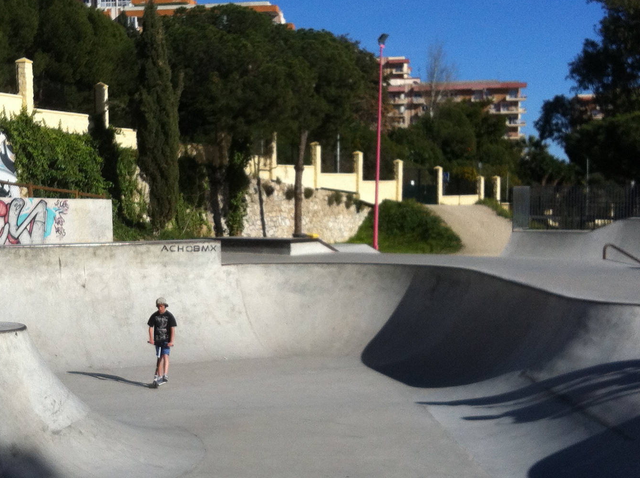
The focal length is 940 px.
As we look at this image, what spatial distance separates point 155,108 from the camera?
116 ft

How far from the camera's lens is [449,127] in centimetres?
7636

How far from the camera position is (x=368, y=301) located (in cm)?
1881

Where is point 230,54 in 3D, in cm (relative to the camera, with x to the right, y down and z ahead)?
(-379, -771, 3977)

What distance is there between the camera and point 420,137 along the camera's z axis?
7517 cm

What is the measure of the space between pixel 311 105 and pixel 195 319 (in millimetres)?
26158

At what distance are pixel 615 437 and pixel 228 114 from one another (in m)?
32.4

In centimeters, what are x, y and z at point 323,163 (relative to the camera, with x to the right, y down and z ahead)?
(14, -425, 5380)

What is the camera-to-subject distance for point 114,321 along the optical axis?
16.7 m

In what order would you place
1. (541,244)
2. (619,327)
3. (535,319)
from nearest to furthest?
1. (619,327)
2. (535,319)
3. (541,244)

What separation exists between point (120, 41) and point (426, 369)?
3188cm

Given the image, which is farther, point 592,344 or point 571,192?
point 571,192

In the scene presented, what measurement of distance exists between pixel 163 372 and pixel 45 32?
2877 centimetres

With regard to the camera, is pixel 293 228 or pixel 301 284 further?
pixel 293 228

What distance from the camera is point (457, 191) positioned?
6272 cm

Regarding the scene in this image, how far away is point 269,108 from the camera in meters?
40.2

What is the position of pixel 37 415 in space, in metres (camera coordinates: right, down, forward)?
(-2.47, 1.54, 7.92)

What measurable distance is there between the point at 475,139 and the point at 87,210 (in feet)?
190

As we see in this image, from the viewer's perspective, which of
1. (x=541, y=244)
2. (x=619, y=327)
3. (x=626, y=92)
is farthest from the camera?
(x=626, y=92)

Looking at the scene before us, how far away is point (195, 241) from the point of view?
18.3 m

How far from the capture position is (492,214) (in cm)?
5850

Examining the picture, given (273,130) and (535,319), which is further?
(273,130)

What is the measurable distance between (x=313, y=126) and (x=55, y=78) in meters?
12.0
